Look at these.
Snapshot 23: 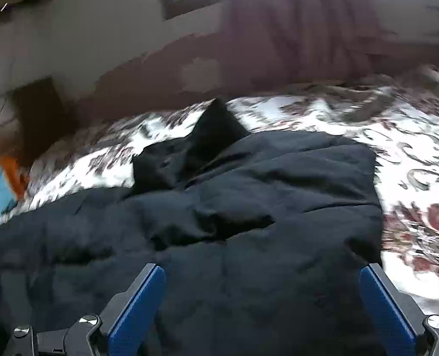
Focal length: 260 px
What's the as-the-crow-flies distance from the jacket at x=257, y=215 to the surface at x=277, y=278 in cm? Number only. 6.3
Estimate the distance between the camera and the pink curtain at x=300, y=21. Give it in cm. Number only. 88.6
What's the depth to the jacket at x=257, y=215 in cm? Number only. 20.0
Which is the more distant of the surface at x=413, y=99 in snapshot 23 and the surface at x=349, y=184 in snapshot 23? surface at x=413, y=99 in snapshot 23
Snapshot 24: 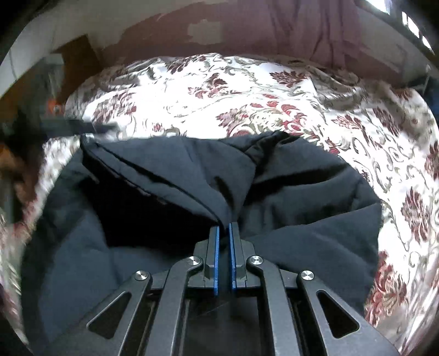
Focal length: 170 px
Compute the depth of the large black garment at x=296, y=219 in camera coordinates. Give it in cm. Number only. 12.6
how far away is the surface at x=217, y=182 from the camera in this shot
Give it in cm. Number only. 13.7
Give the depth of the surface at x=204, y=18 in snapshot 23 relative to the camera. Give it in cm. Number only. 105.5
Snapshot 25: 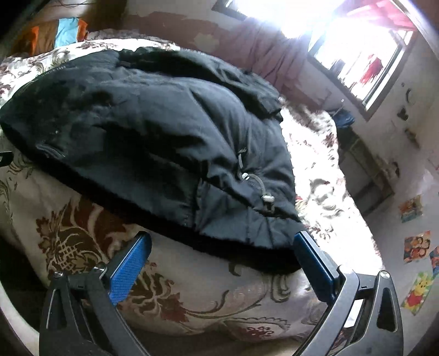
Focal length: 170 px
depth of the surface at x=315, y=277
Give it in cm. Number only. 7.3
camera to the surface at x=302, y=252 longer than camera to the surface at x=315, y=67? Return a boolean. False
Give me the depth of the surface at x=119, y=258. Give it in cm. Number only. 7.1
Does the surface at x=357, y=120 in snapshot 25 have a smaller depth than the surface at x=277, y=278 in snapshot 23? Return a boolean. False
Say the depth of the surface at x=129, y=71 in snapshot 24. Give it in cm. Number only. 61.7
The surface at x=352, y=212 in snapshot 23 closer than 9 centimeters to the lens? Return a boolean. False
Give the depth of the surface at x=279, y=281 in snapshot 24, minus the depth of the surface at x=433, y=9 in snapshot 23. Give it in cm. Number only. -58.6
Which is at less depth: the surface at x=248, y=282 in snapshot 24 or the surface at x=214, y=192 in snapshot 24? surface at x=248, y=282 in snapshot 24
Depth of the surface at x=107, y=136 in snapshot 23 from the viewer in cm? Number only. 106.3
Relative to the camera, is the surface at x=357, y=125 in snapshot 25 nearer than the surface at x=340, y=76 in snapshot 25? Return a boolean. False
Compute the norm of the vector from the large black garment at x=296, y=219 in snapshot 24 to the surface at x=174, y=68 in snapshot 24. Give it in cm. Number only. 66.8
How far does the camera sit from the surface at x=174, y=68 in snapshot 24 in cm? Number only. 52.1
